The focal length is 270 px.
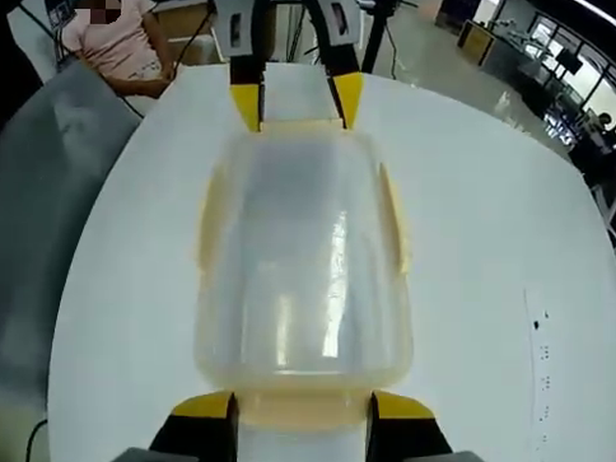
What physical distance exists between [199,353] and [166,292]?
0.068 m

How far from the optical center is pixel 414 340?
0.224 metres

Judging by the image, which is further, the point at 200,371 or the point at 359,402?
the point at 200,371

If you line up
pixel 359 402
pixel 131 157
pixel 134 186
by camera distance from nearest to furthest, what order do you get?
pixel 359 402 < pixel 134 186 < pixel 131 157

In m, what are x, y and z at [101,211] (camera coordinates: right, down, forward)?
(-0.253, -0.032, 0.258)

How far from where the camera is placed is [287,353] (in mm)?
174

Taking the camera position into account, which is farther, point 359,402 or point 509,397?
point 509,397

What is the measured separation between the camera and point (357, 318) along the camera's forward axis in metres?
0.189

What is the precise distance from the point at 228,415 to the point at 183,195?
0.256 m

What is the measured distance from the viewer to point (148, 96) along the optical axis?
64.0cm

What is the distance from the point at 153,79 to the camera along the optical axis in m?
0.647

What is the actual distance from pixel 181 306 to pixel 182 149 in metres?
0.210

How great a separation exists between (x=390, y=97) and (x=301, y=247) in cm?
38.6

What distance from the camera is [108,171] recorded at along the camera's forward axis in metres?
0.312

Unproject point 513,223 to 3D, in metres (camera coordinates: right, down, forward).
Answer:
(0.318, -0.023, 0.327)

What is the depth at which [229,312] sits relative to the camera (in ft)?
0.612

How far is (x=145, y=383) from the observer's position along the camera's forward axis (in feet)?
0.576

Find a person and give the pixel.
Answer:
(119, 46)
